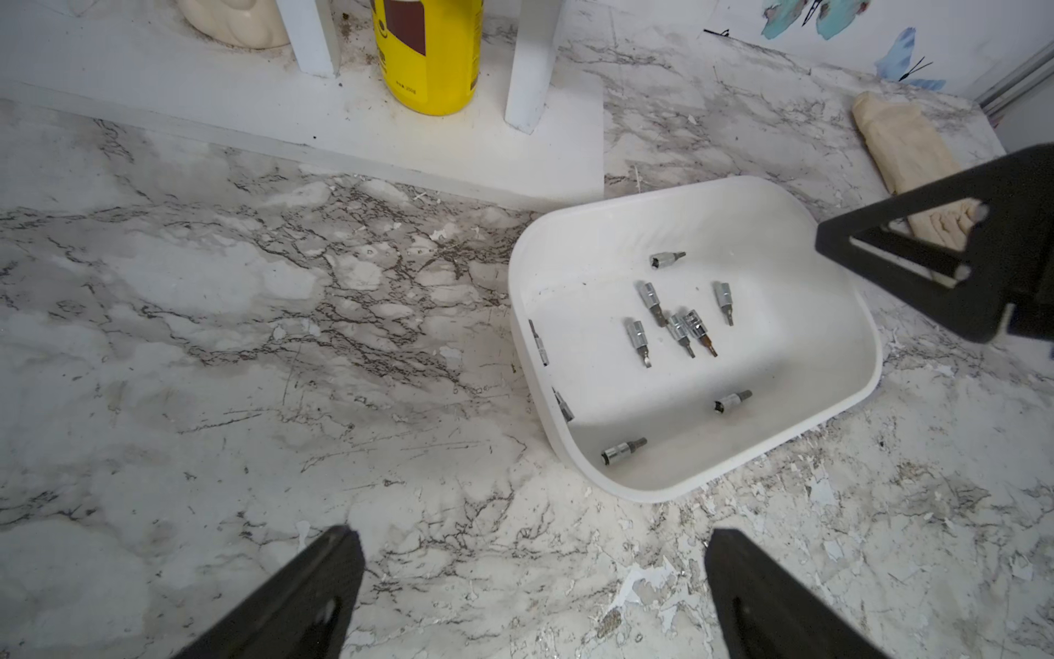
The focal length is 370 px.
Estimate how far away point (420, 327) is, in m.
0.25
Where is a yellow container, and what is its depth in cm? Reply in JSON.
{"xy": [426, 33], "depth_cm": 23.1}
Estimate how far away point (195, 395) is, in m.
0.21
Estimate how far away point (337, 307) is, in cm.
24.3
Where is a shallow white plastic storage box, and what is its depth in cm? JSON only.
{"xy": [799, 351], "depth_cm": 30.7}
